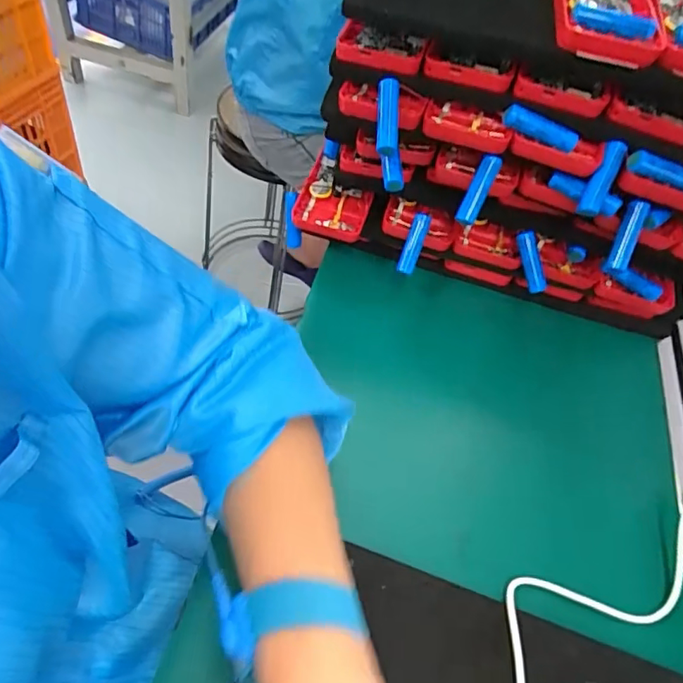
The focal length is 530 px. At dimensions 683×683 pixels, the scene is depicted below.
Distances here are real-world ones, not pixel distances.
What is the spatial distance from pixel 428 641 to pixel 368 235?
0.332 meters

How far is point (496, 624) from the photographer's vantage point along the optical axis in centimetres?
31.6

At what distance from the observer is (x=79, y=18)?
177.0cm

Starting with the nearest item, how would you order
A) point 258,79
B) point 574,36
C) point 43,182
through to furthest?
point 43,182 → point 574,36 → point 258,79

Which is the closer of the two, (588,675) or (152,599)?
(588,675)

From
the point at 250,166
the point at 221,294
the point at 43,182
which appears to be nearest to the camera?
the point at 43,182

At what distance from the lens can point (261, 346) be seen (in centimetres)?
30.1

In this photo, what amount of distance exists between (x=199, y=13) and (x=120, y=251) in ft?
6.558

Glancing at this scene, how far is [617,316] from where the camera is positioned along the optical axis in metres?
0.497

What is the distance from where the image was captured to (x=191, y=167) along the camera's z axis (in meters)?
1.971

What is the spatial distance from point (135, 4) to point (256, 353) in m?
1.917

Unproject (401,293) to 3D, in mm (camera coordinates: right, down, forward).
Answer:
(55, -45, 507)

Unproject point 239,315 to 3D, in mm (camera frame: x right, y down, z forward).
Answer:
(-59, -15, 304)

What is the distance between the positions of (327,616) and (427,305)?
328 millimetres

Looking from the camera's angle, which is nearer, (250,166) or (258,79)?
(258,79)

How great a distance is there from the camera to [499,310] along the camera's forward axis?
50.9 centimetres

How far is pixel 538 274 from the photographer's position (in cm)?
46.4

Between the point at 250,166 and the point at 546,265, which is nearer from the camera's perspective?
the point at 546,265

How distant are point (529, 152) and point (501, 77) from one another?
54mm

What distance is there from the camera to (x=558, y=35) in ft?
1.143

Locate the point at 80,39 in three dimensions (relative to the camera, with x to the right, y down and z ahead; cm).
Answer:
(-90.5, -104.5, 179.7)

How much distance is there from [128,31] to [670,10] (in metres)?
1.869

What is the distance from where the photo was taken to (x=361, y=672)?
0.705 ft
